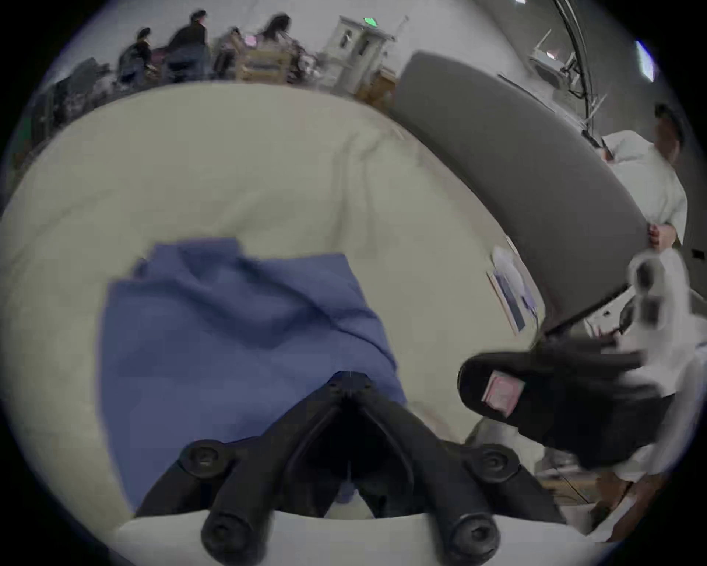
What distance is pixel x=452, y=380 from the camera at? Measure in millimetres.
214 mm
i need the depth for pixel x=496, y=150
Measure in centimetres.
56.3 cm
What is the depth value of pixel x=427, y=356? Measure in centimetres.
21.7 cm
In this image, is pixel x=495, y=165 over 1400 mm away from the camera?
No
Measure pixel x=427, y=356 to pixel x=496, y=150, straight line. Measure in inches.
32.4 in
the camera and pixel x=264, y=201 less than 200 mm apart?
No
